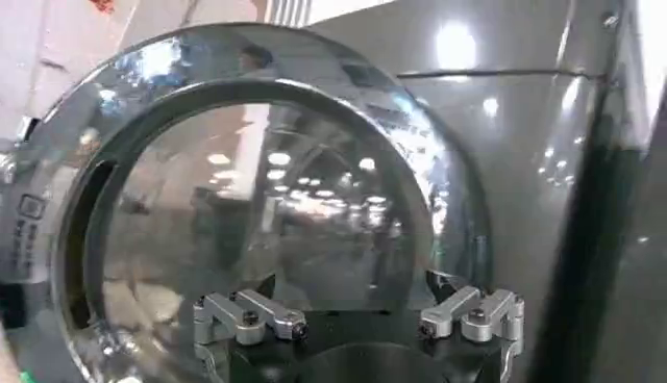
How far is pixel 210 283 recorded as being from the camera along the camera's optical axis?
22.7cm

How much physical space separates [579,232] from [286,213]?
1.192ft

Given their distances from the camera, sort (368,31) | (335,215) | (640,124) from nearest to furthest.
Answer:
1. (335,215)
2. (640,124)
3. (368,31)

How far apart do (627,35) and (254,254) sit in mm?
466

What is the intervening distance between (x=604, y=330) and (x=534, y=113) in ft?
0.87

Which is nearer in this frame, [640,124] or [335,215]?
[335,215]

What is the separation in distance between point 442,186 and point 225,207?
5.38 inches

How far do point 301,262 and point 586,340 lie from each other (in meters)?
0.36

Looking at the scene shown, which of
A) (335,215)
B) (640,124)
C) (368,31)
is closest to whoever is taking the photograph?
(335,215)

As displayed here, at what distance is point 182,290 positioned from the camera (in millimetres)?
228

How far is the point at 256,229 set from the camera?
22.4 cm

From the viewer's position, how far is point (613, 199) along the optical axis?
382mm

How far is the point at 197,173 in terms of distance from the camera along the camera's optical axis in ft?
0.73

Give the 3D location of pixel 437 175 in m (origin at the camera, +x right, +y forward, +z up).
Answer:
(0.057, 0.199, 0.013)

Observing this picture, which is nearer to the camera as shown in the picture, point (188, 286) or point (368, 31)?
point (188, 286)

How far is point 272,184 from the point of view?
0.22m

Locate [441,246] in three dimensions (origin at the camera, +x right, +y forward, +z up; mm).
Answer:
(59, 197, -27)

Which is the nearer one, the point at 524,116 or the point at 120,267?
the point at 120,267

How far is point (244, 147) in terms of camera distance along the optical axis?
0.725 feet

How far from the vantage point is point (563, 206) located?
0.40 meters

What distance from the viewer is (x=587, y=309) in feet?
1.28

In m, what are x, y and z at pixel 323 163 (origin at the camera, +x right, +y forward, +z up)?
(-0.009, 0.220, 0.022)

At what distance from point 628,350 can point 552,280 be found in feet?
0.29
